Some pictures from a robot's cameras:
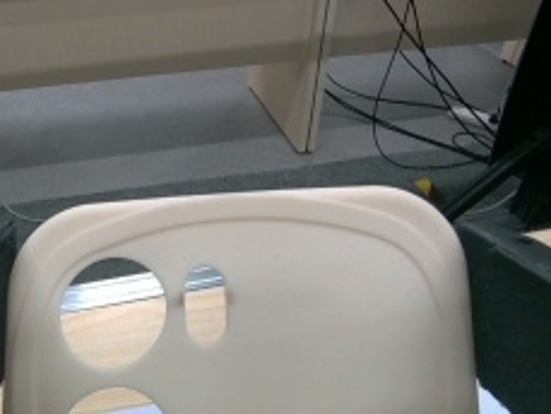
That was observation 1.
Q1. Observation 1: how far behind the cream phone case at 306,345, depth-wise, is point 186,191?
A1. 58.4 inches

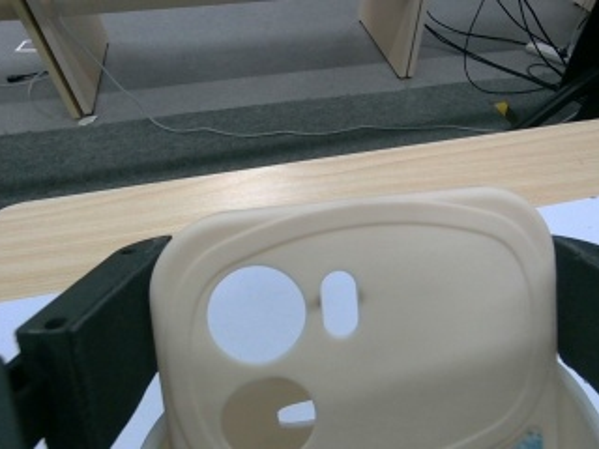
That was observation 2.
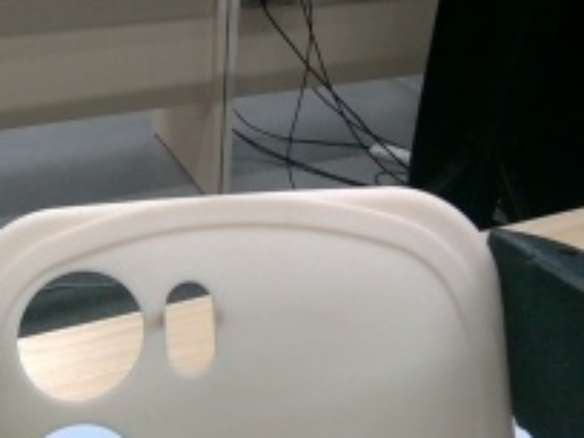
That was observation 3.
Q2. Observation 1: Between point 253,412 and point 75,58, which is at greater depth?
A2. point 75,58

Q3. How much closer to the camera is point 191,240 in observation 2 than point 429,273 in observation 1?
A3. 1.0 inches

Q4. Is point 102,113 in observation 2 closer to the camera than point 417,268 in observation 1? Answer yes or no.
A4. no

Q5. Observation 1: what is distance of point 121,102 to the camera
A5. 80.5 inches

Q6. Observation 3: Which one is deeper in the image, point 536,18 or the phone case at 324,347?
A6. point 536,18

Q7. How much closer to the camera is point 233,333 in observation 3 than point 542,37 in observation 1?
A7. 44.9 inches

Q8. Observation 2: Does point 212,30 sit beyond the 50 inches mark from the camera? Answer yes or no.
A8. yes

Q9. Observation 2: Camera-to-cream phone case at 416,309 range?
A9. 2.8 inches

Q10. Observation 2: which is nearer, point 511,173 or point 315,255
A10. point 315,255

